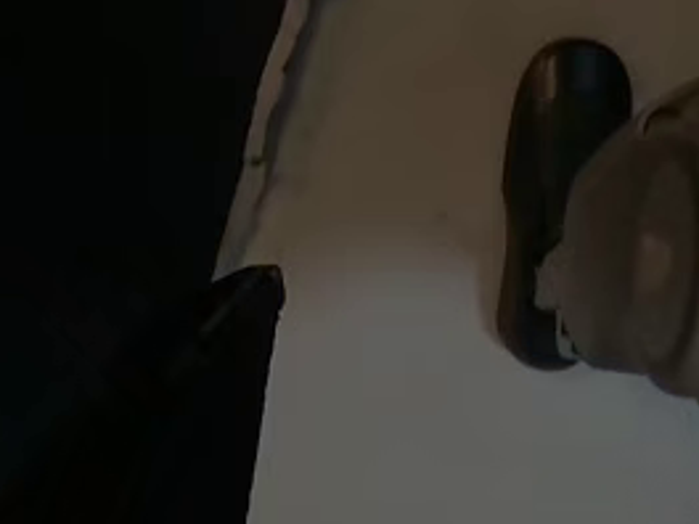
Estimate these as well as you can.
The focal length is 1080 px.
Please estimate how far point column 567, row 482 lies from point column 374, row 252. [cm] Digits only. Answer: 18.7
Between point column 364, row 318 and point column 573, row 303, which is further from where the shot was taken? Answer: point column 364, row 318
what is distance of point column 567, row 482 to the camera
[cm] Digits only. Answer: 64.9
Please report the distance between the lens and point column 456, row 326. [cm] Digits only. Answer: 61.9
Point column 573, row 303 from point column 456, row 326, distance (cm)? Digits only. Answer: 26.0
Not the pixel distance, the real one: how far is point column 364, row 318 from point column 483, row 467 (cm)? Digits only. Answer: 11.8
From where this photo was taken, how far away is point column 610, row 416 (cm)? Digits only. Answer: 63.7
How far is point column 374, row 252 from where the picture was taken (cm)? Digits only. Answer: 60.6
